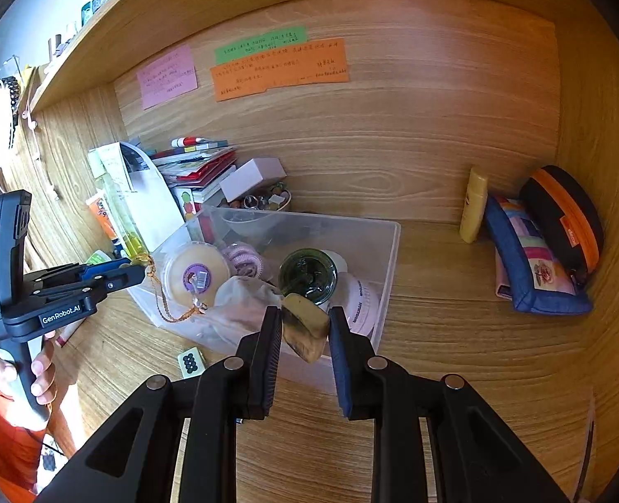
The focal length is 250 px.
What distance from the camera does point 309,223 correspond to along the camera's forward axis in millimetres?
284

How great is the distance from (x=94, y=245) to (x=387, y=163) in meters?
0.549

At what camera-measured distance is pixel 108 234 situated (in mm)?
392

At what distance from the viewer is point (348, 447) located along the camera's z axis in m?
0.152

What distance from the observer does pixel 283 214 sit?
0.288 m

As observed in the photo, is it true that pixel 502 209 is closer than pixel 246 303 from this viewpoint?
No

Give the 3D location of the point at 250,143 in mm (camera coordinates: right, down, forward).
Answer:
(-93, -172, 373)

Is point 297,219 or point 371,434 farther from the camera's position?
point 297,219

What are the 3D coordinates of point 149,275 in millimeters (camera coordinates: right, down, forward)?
(-151, 22, 206)

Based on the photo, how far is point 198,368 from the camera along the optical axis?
0.674 ft

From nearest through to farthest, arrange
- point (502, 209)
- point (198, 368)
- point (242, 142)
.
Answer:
point (198, 368)
point (502, 209)
point (242, 142)

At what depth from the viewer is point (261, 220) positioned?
0.314m

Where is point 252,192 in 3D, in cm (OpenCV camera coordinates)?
(-8.2, -8.5, 35.2)

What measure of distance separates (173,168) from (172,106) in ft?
0.524

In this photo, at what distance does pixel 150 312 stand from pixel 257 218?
0.177m

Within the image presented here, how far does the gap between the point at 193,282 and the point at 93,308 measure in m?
0.099

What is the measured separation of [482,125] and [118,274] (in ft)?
1.462

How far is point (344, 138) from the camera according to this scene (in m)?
0.331

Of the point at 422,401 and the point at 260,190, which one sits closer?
the point at 422,401

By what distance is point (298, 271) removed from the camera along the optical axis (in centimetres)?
17.7

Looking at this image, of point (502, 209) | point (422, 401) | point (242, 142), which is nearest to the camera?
point (422, 401)

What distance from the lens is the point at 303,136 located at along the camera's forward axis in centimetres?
34.6

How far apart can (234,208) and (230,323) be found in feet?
0.719
